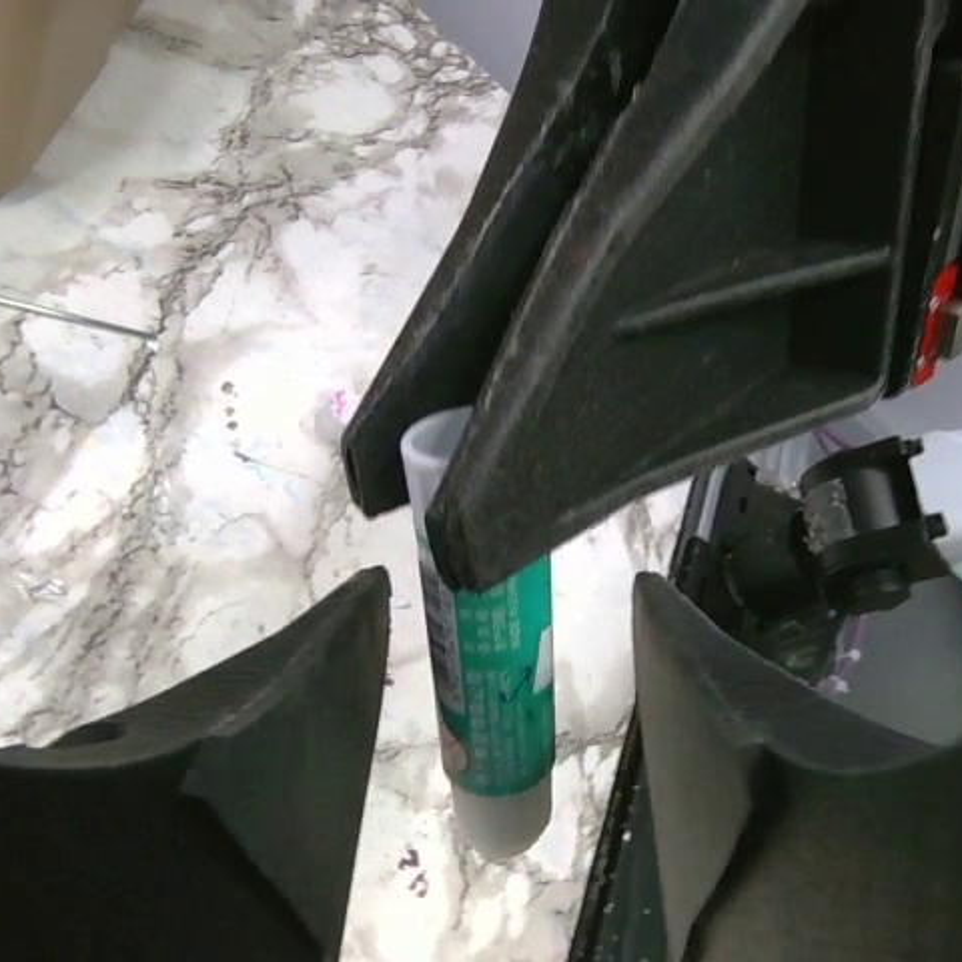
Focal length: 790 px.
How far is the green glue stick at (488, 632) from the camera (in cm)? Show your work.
Real span ≈ 1.8 cm
Edges: (430, 640), (551, 624)
Span in pixels = √((551 - 430)² + (640 - 624)²) = 122 px
Distance from the camera = focal length × real span / span in pixels = 790 × 1.8 / 122 = 11.7 cm
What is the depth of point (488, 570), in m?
0.100
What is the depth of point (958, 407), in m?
0.738
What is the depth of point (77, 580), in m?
0.304
